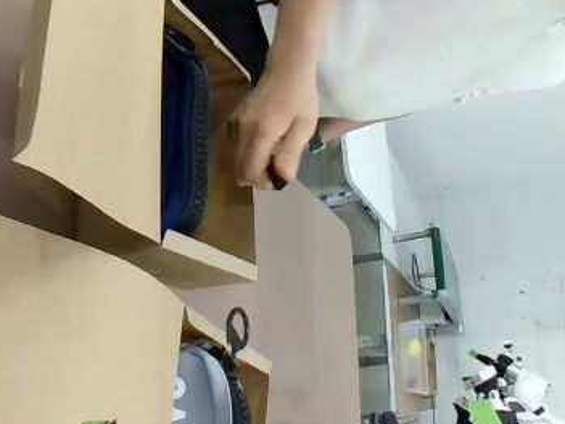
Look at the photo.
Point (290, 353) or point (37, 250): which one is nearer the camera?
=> point (37, 250)
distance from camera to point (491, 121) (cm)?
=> 316 centimeters
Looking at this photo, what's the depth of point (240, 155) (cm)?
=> 58 centimeters
